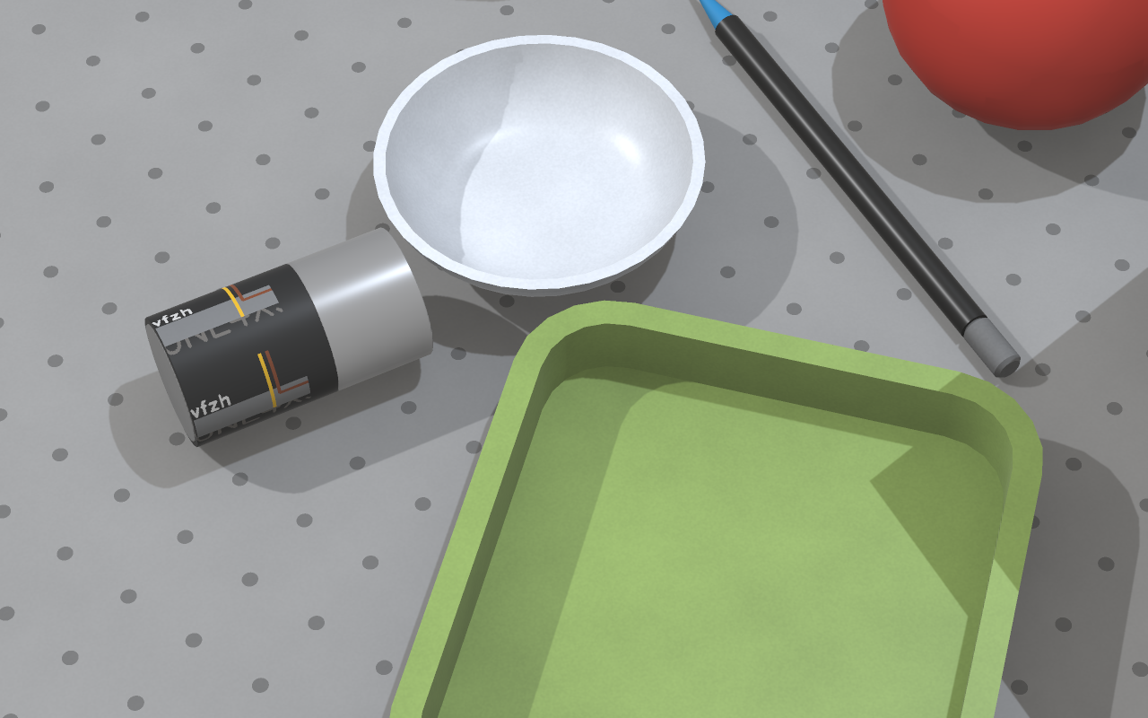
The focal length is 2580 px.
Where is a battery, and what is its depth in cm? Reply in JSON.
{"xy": [290, 336], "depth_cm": 60.1}
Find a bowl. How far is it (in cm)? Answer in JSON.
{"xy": [539, 164], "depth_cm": 66.5}
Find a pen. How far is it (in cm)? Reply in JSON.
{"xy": [865, 193], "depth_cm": 65.4}
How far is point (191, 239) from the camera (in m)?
0.657
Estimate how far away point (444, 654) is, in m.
0.565
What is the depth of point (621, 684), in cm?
57.7
